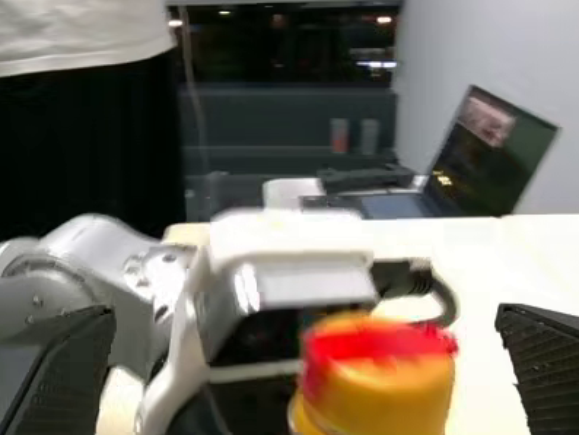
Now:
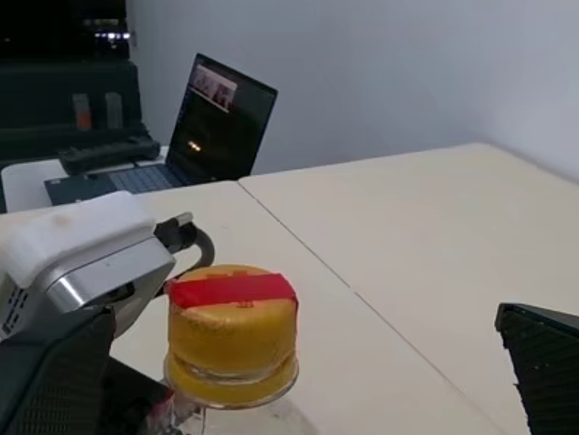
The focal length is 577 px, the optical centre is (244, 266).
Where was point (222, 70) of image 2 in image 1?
[496, 103]
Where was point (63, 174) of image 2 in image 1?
[318, 192]
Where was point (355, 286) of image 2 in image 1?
out of view
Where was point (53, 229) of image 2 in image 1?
moved
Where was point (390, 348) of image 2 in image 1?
out of view
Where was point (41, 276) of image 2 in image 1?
moved
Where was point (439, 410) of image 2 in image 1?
out of view
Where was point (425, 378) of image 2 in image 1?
out of view
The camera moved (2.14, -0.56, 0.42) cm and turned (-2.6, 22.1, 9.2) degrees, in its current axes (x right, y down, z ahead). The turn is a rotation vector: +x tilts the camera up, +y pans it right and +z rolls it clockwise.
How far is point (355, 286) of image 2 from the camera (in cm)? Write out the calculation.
Same point in image 1: out of view, so can't triangulate
Estimated depth ~ 48.9 cm
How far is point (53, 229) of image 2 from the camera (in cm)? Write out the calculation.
Same point in image 1: it moved, so can't triangulate
Estimated depth ~ 13.3 cm
